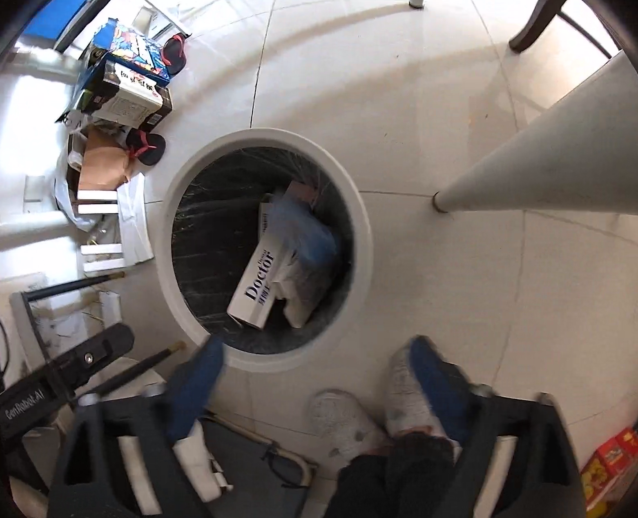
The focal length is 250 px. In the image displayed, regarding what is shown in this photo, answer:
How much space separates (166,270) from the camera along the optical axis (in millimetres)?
269

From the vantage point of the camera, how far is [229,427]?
0.598 metres

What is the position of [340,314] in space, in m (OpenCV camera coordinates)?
(0.019, 0.049, 0.217)

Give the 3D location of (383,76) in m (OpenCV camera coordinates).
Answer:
(0.136, -0.385, 0.415)

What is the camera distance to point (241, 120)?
502mm

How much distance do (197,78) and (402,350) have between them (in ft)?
2.869

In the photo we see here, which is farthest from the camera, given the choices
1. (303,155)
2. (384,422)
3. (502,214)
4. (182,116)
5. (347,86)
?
(182,116)

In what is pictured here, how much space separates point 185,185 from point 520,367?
2.346 ft

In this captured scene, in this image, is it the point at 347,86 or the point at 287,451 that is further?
the point at 287,451

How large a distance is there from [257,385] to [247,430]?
0.195m

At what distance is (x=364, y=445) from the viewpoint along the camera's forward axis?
0.406 m

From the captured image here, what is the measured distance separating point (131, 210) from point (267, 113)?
478mm

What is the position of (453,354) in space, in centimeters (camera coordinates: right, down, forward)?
(27.8, 19.5, 44.0)

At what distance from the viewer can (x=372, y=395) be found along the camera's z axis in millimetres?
490

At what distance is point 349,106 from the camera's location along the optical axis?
1.451 ft

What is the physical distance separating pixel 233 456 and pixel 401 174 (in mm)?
827

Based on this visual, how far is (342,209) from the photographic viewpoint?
23.0 cm

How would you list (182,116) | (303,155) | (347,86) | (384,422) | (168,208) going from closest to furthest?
(303,155) < (168,208) < (347,86) < (384,422) < (182,116)

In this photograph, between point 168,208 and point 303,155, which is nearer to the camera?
point 303,155

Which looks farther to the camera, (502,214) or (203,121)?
(203,121)

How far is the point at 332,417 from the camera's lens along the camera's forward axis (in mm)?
446

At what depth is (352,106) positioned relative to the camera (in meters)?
0.441

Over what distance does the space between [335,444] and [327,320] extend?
379 millimetres
